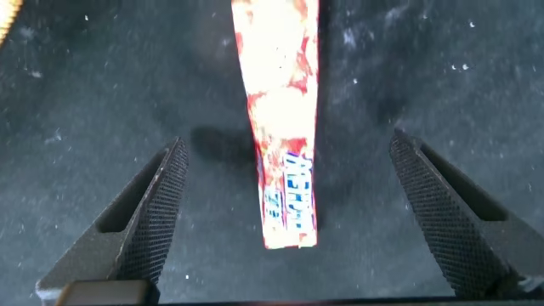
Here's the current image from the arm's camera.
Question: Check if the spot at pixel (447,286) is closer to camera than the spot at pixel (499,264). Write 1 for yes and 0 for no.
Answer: 0

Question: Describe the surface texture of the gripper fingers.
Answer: The dark gripper fingers have a fine ribbed texture on their surfaces.

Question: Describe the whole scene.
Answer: A long, narrow red-and-white packet with some blue lettering lies on a dark, scuffed surface with small white specks. Two dark gripper fingers reach in from the lower left and lower right, on either side of it. A bit of something yellow-orange shows in the top left corner.

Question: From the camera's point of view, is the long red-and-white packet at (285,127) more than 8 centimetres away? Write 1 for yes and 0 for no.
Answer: 1

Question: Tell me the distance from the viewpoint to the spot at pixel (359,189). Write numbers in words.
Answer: Fifteen centimetres

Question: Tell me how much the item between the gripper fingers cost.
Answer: I can't tell its price from the photo.

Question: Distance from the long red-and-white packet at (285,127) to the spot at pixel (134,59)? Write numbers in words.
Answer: Seven centimetres

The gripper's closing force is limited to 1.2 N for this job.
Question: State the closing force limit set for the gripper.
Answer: The closing force limit is 1.2 N.

